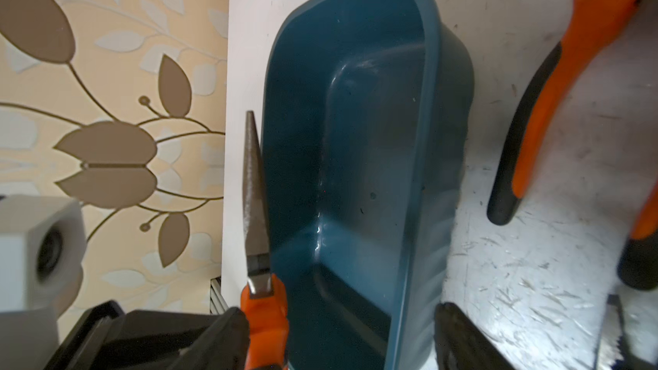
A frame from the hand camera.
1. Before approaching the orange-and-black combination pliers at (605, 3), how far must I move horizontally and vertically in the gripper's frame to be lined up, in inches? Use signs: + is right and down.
(+4.0, -3.9)
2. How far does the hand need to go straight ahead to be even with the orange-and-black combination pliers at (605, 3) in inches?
2.2
